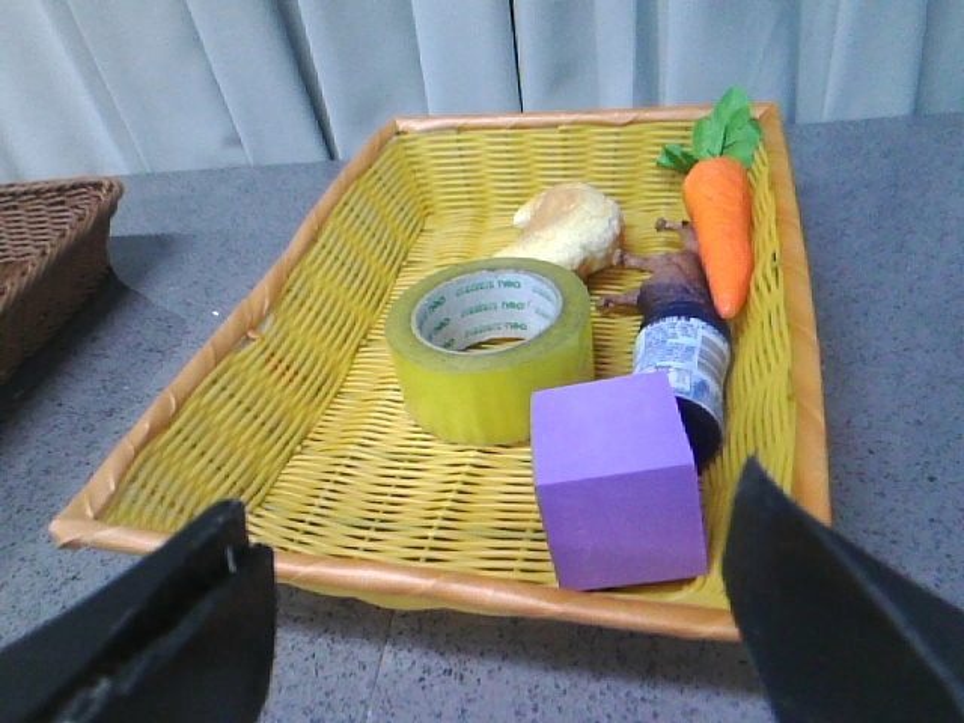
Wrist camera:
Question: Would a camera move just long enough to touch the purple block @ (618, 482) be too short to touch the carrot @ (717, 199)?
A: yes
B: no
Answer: A

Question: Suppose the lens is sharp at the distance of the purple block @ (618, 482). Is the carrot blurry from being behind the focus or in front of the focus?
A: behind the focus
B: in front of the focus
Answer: A

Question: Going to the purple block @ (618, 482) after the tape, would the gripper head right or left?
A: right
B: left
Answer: A

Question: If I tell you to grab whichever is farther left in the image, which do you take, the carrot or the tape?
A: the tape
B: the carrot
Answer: A

